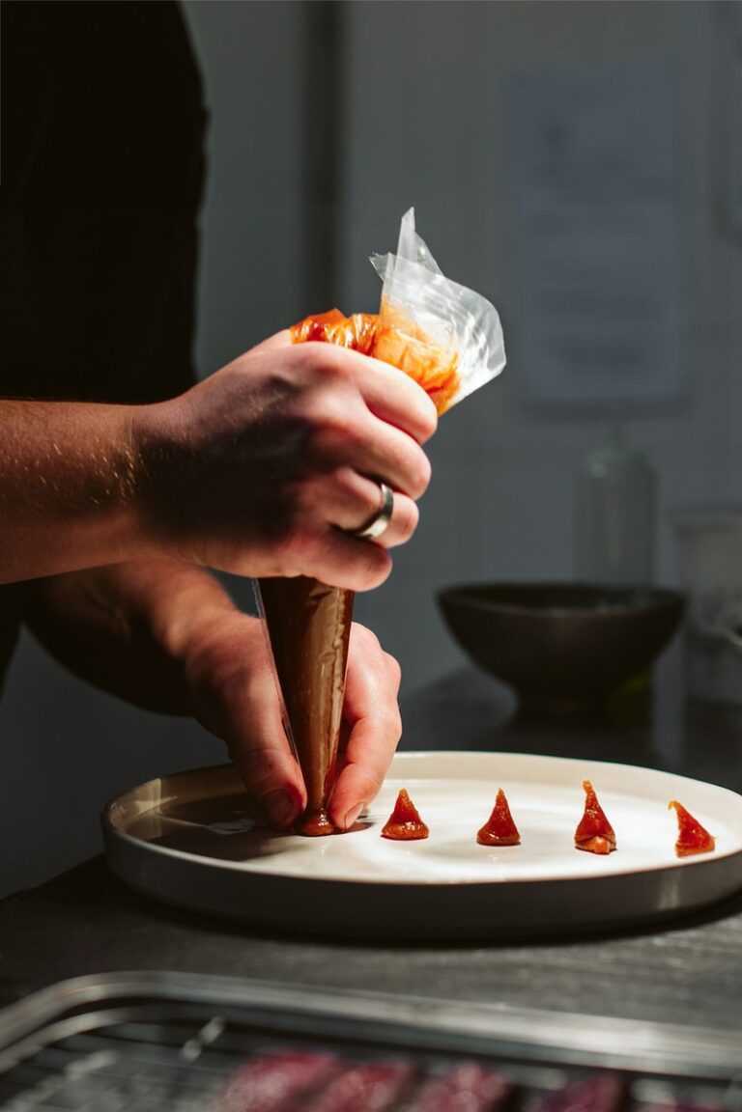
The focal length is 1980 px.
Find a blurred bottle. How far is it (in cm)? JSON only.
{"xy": [615, 514], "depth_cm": 157.0}
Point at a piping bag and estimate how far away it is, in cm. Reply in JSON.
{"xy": [309, 605], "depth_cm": 83.0}
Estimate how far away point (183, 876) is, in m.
0.780
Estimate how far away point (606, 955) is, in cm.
75.1
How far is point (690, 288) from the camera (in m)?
1.871
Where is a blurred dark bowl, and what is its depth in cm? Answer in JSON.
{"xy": [562, 636], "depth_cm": 122.8}
